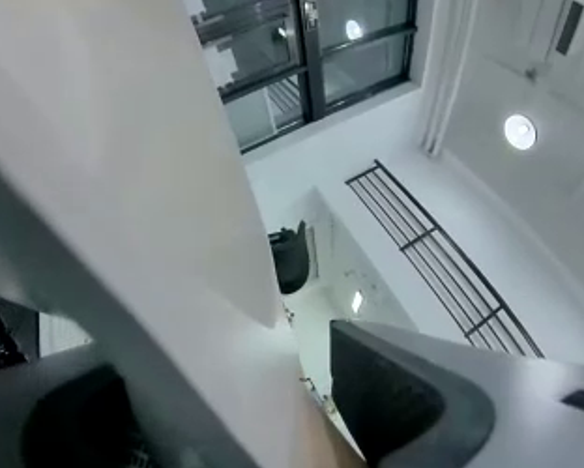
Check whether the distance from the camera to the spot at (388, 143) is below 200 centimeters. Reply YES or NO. NO
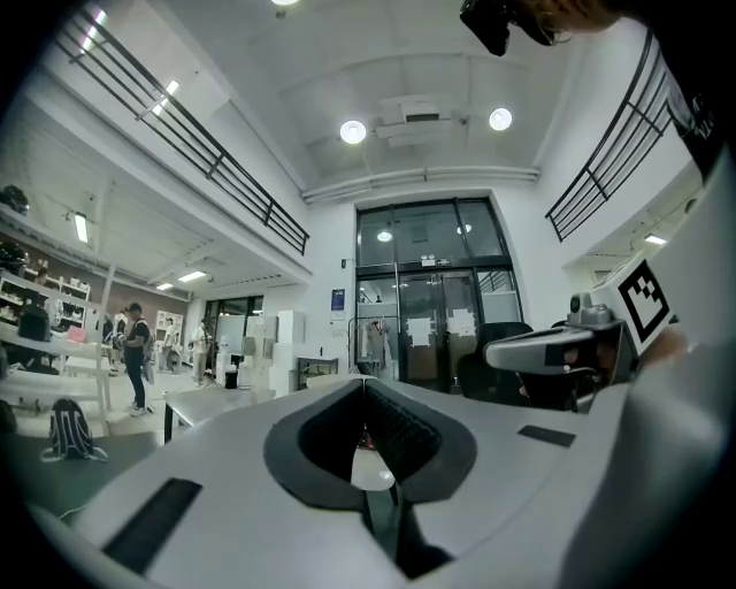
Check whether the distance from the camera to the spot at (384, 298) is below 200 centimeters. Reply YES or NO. NO
